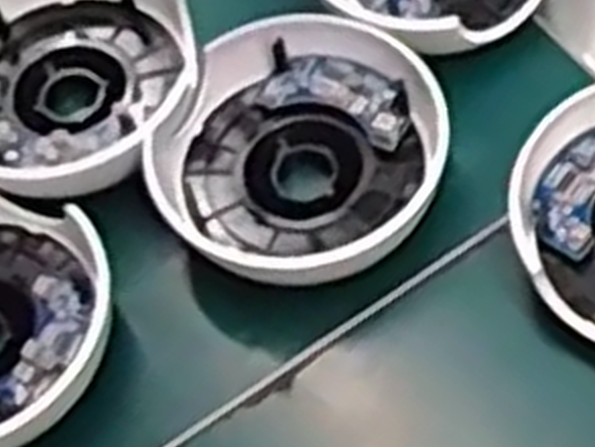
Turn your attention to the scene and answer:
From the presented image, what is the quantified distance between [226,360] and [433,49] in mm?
155

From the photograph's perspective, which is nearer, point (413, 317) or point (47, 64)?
point (413, 317)

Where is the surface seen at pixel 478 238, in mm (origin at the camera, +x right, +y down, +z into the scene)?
(74, 6, 544)

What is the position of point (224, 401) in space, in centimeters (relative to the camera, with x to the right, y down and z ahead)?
(-2.8, 6.9, 52.6)

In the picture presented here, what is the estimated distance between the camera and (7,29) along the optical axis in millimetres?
609

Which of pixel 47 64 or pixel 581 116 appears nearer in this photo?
pixel 581 116

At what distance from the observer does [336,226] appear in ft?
1.756

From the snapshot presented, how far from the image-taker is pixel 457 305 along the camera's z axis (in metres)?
0.527

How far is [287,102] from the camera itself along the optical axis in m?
0.568

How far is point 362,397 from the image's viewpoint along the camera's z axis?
1.695 ft

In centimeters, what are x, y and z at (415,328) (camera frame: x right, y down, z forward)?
(4.6, 4.1, 52.5)

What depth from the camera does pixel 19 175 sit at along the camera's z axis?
549 mm

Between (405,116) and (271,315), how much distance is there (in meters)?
0.098

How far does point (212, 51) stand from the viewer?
56.6cm

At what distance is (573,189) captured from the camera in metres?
0.522

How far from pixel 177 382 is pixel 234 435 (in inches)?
1.44

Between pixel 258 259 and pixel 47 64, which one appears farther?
pixel 47 64

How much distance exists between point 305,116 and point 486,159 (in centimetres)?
7.8

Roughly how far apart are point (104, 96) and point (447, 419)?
0.670 ft

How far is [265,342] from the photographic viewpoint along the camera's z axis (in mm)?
535

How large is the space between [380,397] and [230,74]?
15.2 centimetres
